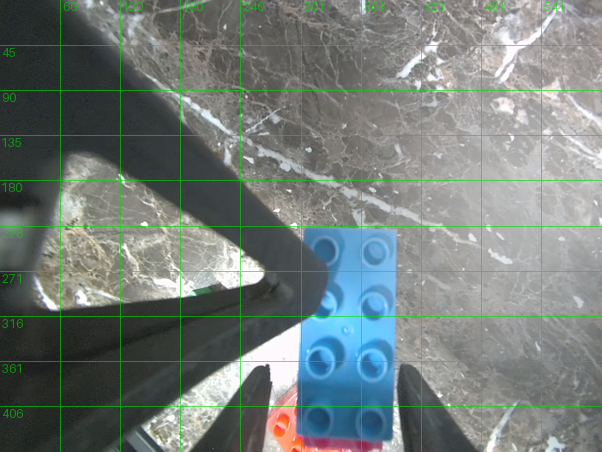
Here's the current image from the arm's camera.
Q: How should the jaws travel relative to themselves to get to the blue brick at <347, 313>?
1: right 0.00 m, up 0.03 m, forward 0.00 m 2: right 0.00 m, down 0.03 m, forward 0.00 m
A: 1
